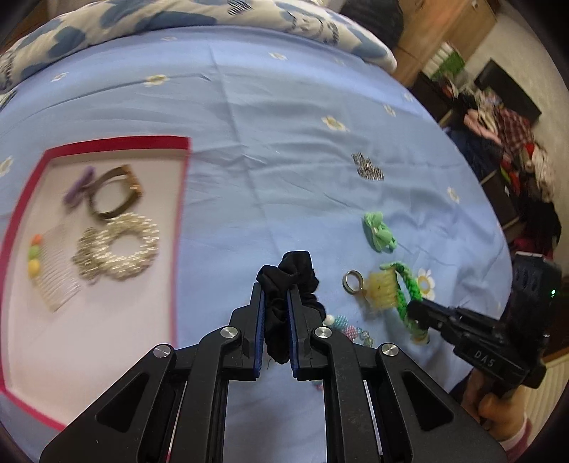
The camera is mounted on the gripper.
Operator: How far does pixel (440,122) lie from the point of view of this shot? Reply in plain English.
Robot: About 127.8 centimeters.
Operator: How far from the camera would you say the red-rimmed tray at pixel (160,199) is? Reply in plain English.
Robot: About 19.0 centimeters from the camera.
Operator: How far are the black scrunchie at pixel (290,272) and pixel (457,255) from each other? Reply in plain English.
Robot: Straight line: 33.7 centimeters.
